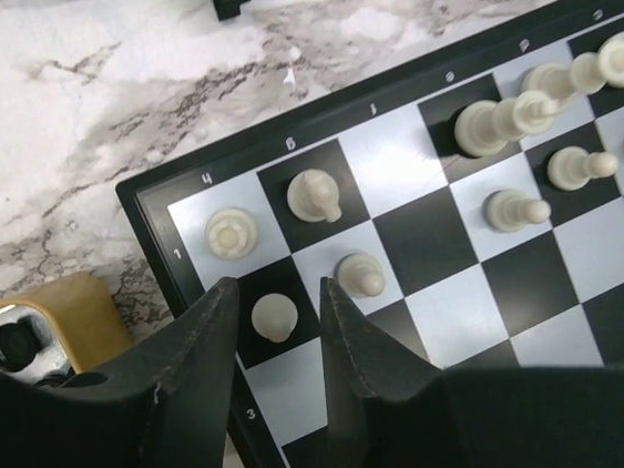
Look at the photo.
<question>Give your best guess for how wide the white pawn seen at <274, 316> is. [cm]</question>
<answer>1.7 cm</answer>
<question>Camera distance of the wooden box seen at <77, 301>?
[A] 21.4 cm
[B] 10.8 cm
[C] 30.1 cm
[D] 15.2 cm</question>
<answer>D</answer>
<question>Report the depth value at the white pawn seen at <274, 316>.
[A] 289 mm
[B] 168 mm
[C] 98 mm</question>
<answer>B</answer>
